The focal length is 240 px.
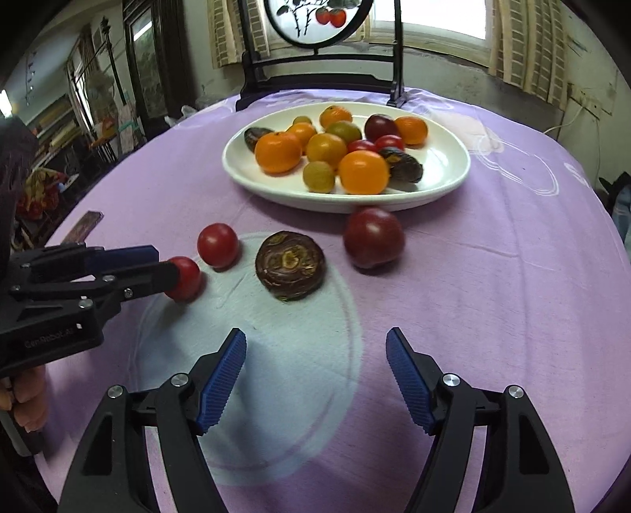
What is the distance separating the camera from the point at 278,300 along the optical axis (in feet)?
0.488

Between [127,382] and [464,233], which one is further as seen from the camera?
[464,233]

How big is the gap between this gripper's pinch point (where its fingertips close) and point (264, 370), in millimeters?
36

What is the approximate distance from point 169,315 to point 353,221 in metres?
0.140

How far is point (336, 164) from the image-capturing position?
0.203 meters

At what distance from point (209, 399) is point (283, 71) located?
137.0cm

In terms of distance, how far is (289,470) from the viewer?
8.7 centimetres

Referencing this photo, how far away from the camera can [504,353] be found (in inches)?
4.30

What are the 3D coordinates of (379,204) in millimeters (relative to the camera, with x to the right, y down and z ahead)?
(40, -41, 148)

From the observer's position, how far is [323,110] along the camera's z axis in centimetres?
27.2

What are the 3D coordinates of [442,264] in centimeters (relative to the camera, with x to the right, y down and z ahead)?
(8.8, -0.3, 15.5)

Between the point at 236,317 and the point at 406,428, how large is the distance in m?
0.116

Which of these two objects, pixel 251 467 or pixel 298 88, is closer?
pixel 251 467

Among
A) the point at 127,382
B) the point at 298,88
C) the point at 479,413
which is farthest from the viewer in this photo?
the point at 298,88

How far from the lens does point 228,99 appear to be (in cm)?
48.8

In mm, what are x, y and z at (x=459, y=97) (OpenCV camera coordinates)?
(596, -717, 692)

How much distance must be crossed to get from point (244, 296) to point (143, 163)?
380mm

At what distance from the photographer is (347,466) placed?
0.287ft

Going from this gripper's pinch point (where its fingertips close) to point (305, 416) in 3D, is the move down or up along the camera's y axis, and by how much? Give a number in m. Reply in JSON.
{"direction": "down", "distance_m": 0.037}

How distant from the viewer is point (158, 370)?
0.397 ft

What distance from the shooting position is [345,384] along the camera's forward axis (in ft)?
0.375

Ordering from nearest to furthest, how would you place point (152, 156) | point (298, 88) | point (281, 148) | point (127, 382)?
point (127, 382)
point (281, 148)
point (152, 156)
point (298, 88)

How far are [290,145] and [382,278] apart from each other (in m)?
0.145

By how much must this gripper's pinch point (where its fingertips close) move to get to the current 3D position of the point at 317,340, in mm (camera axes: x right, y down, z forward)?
(-1, 3, 2)

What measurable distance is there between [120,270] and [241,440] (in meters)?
0.109

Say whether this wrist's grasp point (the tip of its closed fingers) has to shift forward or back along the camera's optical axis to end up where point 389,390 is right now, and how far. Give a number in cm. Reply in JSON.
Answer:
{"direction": "back", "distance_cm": 2.0}

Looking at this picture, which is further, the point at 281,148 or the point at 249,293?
the point at 281,148
